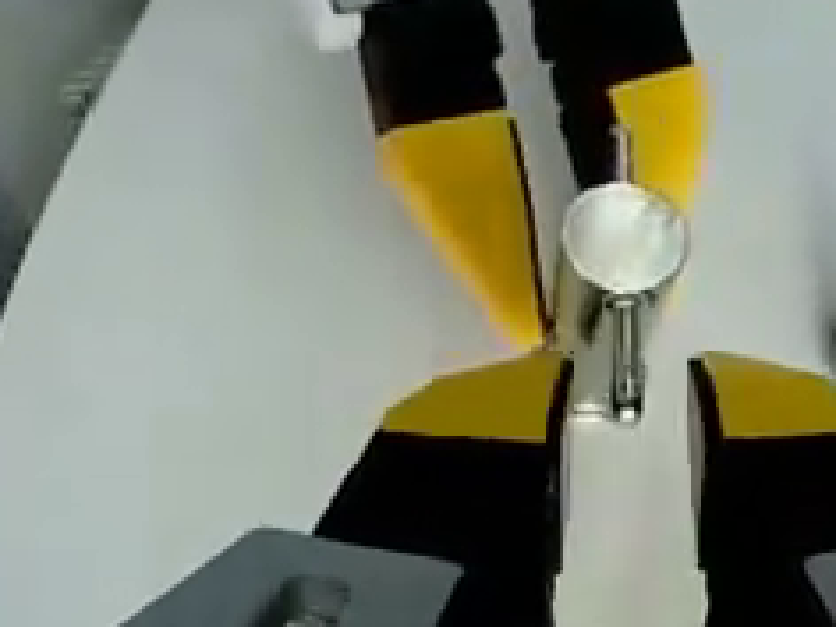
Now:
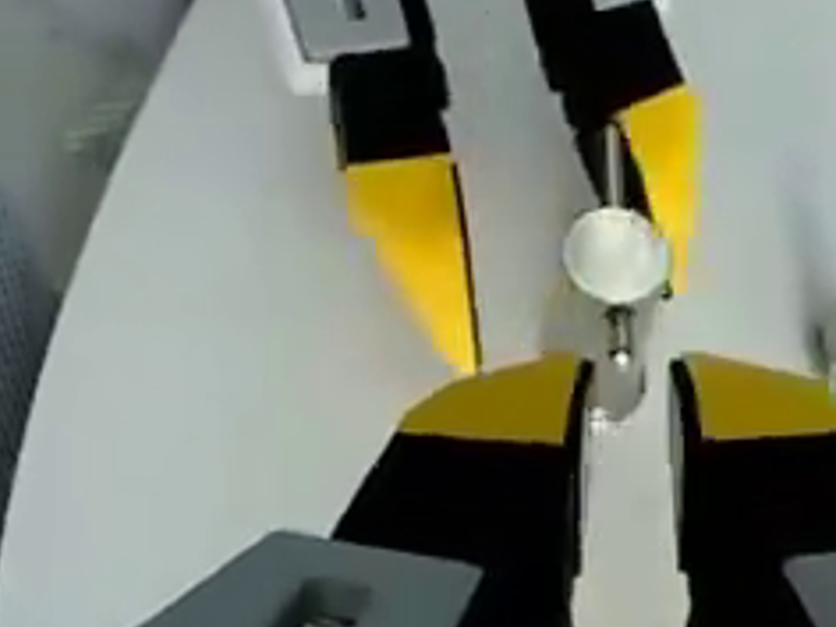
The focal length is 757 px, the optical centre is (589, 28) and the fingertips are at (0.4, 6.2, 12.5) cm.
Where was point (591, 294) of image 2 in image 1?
[591, 281]
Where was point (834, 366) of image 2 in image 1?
out of view
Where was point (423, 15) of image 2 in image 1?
out of view
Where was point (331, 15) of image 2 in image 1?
out of view
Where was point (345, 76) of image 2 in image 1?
[382, 25]
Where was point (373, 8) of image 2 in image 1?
out of view
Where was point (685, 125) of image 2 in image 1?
[690, 108]
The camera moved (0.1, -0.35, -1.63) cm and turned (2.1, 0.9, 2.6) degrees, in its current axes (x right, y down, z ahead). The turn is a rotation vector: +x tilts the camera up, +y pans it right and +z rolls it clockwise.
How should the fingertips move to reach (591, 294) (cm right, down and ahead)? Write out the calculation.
Same point in image 1: (591, 281)
Lens distortion: too large to triangulate
Depth ≈ 11.9 cm
Right of the camera ≈ 0.0 cm
Down from the camera ≈ 4.4 cm
From the fingertips = (right, down, depth) - fingertips = (0.0, 4.4, 11.9) - (0.4, 6.2, 12.5) = (-0.4, -1.8, -0.6) cm
Between the fingers? no
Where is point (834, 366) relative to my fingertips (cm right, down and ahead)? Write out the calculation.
Same point in image 1: out of view, so can't triangulate
Depth ≈ 17.0 cm
Right of the camera ≈ 6.1 cm
Down from the camera ≈ 8.5 cm
From the fingertips = (right, down, depth) - fingertips = (6.1, 8.5, 17.0) - (0.4, 6.2, 12.5) = (5.7, 2.3, 4.5) cm
Between the fingers? no
